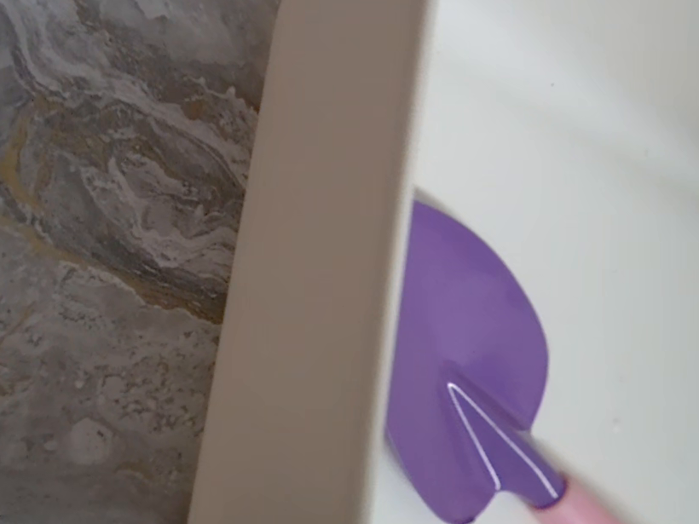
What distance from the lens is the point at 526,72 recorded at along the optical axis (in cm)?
19.2

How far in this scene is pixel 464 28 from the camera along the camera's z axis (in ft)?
0.586

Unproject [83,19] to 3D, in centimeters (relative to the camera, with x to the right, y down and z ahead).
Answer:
(-6.4, -5.4, 12.9)

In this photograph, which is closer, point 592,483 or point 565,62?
point 565,62

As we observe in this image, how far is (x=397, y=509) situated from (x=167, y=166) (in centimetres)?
10.7

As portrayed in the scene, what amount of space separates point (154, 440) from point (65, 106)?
7.8cm

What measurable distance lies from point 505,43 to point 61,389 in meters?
0.155

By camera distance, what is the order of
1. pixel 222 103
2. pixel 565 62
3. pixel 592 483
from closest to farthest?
pixel 222 103
pixel 565 62
pixel 592 483

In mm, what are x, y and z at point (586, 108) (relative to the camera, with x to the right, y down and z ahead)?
(74, -47, 209)

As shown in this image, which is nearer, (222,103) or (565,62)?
(222,103)

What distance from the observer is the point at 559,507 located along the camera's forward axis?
7.30 inches

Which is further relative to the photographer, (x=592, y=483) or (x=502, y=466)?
(x=592, y=483)

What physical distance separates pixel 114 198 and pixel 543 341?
0.132 meters

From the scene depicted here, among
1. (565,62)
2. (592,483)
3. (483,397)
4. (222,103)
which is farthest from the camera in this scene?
(592,483)

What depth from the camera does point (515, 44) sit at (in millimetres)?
185

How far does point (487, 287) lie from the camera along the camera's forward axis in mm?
177

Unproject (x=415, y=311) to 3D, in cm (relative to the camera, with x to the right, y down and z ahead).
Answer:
(1.6, 1.3, 16.2)

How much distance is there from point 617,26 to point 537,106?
0.093 ft

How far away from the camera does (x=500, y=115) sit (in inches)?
7.55

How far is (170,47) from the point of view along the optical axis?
5.56 inches

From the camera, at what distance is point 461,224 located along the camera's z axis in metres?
0.175

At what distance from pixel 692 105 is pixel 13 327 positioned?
219mm

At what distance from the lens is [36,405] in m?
0.117
